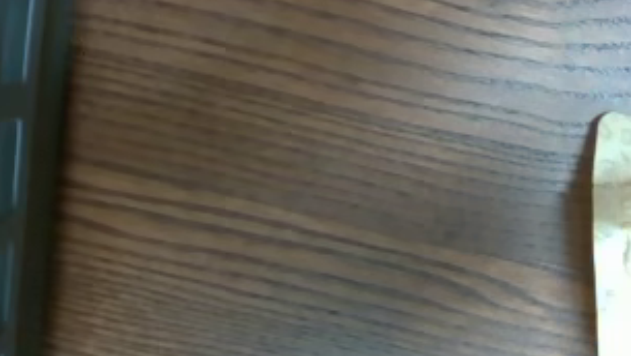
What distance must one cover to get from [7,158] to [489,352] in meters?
0.169

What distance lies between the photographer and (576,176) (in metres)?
0.227

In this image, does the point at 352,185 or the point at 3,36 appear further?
the point at 352,185

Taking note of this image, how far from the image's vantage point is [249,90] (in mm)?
245

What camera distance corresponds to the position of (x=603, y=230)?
21.2 cm

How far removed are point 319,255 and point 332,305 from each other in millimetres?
19

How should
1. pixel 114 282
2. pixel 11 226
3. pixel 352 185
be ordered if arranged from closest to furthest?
pixel 11 226 → pixel 352 185 → pixel 114 282

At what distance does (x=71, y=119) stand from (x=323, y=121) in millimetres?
90

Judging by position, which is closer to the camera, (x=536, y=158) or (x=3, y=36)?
(x=3, y=36)

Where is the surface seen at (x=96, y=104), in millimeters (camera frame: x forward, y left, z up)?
(256, 76, 25)

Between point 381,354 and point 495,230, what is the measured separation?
6.4 centimetres

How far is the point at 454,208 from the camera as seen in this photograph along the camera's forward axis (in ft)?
0.775

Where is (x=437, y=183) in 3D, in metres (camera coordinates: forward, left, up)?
(0.236, -0.044, -0.002)

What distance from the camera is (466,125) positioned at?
232 millimetres

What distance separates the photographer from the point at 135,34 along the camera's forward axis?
0.250 meters

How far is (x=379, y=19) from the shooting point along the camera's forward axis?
0.233 meters

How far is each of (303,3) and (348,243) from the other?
85 mm

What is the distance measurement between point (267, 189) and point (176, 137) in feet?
0.121

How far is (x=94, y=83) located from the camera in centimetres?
25.5

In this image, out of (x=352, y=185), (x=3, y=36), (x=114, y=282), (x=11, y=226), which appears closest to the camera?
(x=3, y=36)

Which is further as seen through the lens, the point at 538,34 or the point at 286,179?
the point at 286,179

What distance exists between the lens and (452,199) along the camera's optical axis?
236 millimetres

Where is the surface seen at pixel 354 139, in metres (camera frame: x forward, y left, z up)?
(0.240, -0.015, 0.013)
